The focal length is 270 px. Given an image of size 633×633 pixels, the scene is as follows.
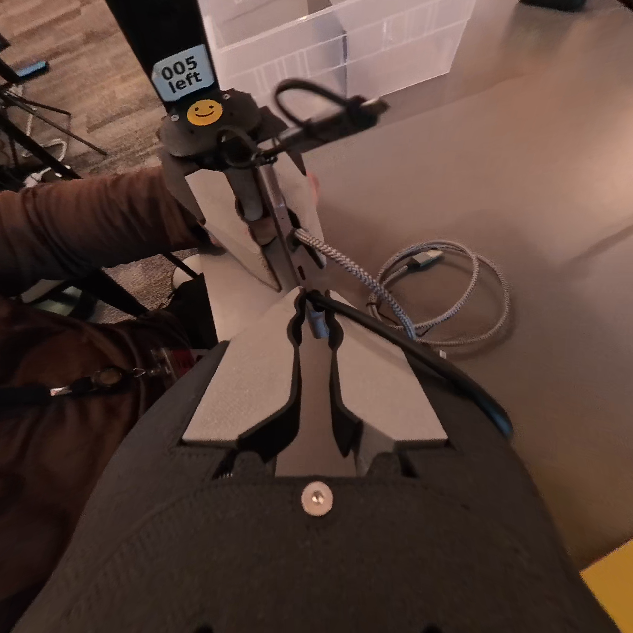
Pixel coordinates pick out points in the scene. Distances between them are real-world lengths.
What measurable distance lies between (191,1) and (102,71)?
2723 mm

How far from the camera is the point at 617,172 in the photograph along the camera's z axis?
0.258 meters

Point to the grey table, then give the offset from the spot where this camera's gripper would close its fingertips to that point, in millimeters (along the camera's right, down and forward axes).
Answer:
(513, 171), offset (206, -136, 124)

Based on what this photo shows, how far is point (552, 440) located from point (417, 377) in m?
0.207

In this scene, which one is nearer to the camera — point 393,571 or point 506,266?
point 393,571

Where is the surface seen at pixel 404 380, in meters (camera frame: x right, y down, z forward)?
(0.026, 0.019, 0.080)

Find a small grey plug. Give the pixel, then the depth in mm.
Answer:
[316, 322], 149 mm

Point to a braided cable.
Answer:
[360,273]

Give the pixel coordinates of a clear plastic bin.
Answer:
[342, 47]

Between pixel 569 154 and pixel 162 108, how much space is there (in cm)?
211.5

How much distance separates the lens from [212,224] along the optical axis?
0.167 meters

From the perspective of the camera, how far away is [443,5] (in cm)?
26.2

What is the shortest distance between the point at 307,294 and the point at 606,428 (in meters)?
0.251

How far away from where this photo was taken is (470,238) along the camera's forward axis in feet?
0.860

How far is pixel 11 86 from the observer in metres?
1.983

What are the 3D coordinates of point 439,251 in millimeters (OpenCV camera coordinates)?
(120, -64, 260)

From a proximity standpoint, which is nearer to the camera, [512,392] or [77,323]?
[512,392]

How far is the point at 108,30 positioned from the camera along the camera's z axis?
2015mm

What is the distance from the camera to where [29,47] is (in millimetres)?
2132

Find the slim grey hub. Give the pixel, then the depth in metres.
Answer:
(286, 236), 0.147 metres

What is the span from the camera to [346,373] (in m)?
0.082

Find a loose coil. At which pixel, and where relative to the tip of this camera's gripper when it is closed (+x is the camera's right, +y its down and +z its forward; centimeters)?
[479, 308], offset (14.9, 0.7, 8.9)

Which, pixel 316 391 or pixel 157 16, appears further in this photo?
pixel 316 391
